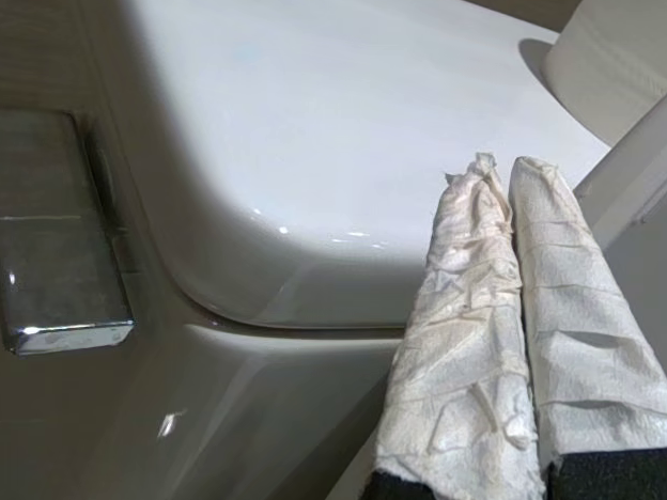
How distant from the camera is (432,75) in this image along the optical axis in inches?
9.42

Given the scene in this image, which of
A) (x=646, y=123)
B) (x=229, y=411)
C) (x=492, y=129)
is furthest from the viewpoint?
(x=492, y=129)

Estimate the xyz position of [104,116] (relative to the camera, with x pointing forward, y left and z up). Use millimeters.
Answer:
(204, 63, 38)

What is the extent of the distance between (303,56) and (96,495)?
13.6 centimetres

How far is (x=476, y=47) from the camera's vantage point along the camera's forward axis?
280mm

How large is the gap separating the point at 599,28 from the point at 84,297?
20.6 cm

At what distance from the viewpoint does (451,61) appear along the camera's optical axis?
256mm

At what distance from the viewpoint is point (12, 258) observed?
0.551 ft

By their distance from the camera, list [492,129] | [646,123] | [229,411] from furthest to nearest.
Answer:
[492,129], [229,411], [646,123]

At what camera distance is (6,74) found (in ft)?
1.226

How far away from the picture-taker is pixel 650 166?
13.6 centimetres

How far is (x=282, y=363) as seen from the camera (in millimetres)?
171

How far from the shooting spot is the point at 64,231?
180 mm

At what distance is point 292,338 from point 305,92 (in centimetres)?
6.8

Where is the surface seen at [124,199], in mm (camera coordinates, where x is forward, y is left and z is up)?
(189, 53, 13)

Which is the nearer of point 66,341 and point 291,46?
point 66,341

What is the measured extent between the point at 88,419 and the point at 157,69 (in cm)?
10.2

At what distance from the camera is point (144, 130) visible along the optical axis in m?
0.174

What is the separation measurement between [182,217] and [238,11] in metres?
0.085

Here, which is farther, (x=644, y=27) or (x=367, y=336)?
(x=644, y=27)

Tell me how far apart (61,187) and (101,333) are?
1.80 inches

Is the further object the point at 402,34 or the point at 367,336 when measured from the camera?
the point at 402,34

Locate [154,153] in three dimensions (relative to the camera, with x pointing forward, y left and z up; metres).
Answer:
(0.168, 0.041, 0.023)
